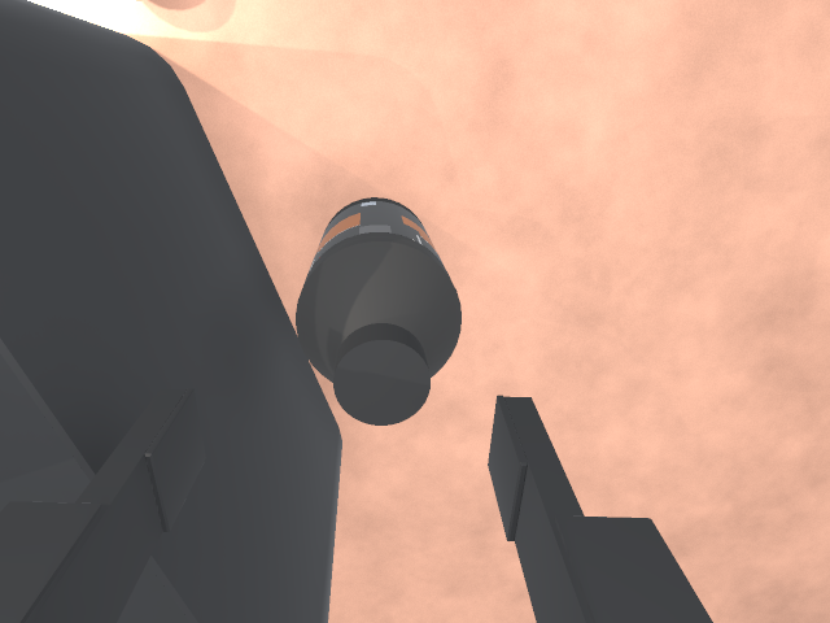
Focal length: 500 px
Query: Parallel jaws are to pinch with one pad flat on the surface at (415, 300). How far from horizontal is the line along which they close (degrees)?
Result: about 32 degrees
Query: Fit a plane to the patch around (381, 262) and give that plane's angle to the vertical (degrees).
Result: about 32 degrees
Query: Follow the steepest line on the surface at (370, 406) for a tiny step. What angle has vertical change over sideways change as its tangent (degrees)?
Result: about 0 degrees
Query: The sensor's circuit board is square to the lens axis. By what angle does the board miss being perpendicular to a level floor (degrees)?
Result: about 68 degrees
